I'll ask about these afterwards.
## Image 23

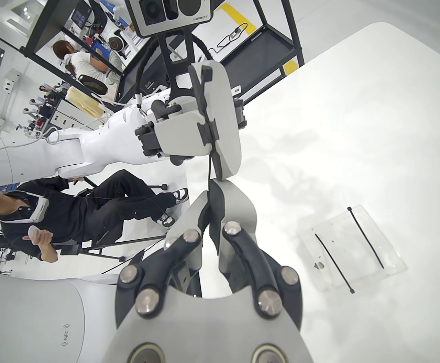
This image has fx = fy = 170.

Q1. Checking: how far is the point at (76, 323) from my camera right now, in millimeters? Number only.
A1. 324

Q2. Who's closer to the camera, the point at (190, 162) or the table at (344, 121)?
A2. table at (344, 121)

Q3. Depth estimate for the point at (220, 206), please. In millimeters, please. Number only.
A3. 96

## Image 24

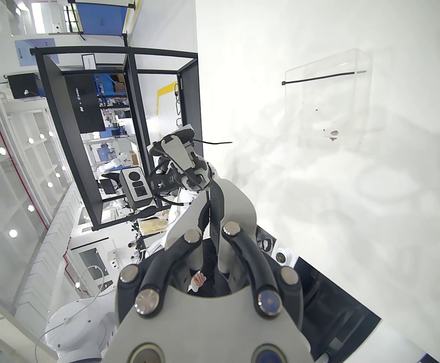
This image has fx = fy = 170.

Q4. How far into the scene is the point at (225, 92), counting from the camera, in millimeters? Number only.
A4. 419

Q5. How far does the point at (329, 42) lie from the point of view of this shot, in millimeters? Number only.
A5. 196

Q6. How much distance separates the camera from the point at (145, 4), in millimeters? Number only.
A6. 2243

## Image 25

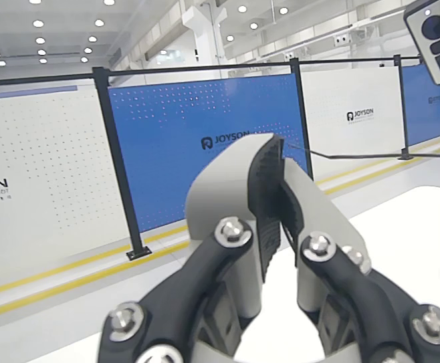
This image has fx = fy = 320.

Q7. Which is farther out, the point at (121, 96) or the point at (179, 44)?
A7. point at (179, 44)

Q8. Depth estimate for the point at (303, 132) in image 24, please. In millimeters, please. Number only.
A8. 267

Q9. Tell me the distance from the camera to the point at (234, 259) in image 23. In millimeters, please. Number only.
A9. 75

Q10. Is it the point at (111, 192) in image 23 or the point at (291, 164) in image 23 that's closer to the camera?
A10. point at (291, 164) in image 23

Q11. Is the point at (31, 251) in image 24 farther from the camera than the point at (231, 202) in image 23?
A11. yep

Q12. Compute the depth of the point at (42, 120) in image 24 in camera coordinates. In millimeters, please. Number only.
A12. 3854

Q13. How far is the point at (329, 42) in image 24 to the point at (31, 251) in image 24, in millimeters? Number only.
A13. 4865

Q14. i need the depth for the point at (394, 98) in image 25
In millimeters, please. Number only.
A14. 2936

